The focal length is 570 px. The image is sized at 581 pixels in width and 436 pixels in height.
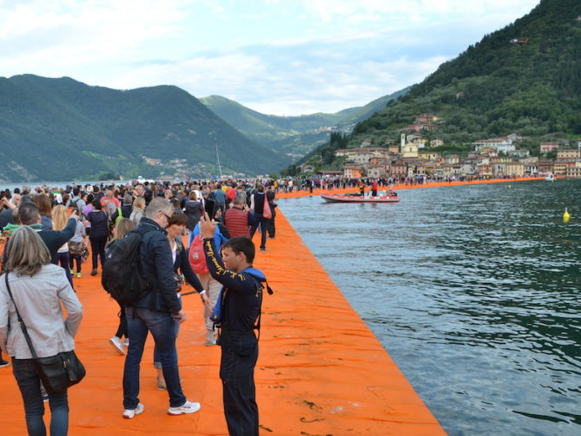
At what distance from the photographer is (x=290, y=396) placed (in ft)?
20.7

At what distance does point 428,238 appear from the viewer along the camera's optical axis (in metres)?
26.4

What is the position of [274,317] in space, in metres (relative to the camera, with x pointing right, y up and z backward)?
(-0.29, -1.73, -9.89)

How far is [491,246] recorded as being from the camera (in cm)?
2362

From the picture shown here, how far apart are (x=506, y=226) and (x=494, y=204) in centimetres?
2031

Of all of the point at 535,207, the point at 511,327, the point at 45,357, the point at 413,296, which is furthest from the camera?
the point at 535,207

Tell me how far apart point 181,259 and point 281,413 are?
1980 millimetres

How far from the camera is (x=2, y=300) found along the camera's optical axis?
383 cm

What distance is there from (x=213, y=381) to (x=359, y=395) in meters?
1.69

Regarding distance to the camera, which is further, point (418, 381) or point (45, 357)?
point (418, 381)

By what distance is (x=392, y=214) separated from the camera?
4173 centimetres

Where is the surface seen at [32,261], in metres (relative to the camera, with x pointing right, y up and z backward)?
(-1.80, -0.30, -3.84)

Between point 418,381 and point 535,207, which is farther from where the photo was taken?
point 535,207

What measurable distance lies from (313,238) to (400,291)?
40.3 ft

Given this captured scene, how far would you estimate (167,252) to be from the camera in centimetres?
499

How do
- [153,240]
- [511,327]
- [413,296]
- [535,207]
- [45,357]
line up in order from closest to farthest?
[45,357], [153,240], [511,327], [413,296], [535,207]

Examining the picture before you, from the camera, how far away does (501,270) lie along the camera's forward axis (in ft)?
58.5

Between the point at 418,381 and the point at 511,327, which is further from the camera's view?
the point at 511,327

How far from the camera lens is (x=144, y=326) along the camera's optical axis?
16.9 feet

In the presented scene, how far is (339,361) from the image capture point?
7.87 m

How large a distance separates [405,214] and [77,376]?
38947 mm

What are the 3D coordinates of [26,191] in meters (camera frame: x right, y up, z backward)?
(-8.01, 0.81, -16.66)

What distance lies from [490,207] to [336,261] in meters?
31.6
